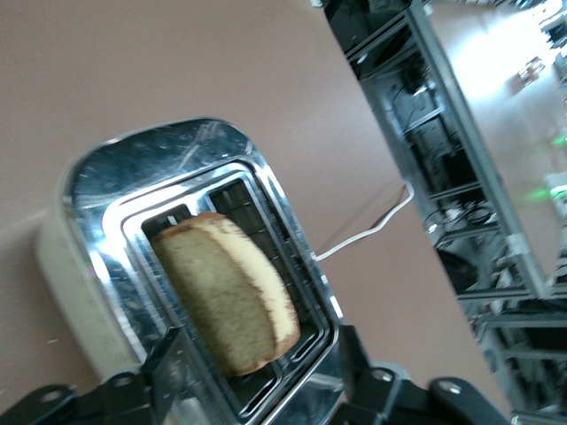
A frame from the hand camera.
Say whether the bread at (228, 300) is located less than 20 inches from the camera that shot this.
yes
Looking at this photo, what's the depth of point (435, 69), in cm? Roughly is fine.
121
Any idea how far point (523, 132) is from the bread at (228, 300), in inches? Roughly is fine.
74
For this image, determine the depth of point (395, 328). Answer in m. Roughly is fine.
0.63
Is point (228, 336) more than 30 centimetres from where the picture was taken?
no
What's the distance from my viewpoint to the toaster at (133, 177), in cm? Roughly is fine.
21
